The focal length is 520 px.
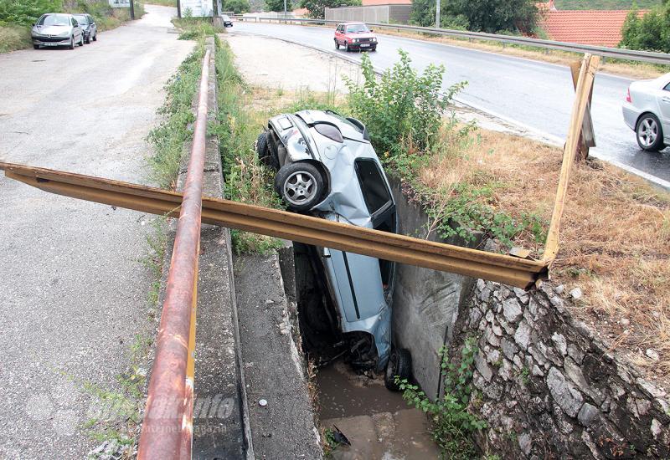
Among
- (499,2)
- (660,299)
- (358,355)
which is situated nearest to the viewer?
(660,299)

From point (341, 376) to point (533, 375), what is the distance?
120 inches

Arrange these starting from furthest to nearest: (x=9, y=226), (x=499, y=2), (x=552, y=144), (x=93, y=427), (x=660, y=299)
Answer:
1. (x=499, y=2)
2. (x=552, y=144)
3. (x=9, y=226)
4. (x=660, y=299)
5. (x=93, y=427)

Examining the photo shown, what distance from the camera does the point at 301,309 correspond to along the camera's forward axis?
22.5ft

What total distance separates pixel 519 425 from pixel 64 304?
12.4 feet

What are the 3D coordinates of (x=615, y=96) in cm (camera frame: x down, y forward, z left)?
(-339, 1328, -712)

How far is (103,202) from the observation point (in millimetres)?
3684

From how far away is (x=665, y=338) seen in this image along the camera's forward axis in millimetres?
3564

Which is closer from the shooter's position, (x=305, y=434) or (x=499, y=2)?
(x=305, y=434)

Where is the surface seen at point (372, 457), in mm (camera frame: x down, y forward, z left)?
(2343, 5387, -384)

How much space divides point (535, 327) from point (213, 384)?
292cm

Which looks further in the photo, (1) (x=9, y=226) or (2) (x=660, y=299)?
(1) (x=9, y=226)

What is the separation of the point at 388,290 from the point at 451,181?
1.68 metres

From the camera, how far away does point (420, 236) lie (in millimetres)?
6277

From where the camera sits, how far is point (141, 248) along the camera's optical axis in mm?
4602

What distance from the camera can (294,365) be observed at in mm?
3717

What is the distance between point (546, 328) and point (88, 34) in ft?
88.9

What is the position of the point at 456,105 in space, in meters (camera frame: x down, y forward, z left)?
(-2.78, 11.66, -2.70)

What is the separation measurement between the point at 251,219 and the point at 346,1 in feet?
232

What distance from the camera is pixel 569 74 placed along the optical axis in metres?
16.6

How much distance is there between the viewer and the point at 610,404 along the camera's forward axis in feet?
11.6

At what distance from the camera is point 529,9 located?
42.8 meters

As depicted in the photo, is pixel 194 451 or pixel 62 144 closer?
pixel 194 451
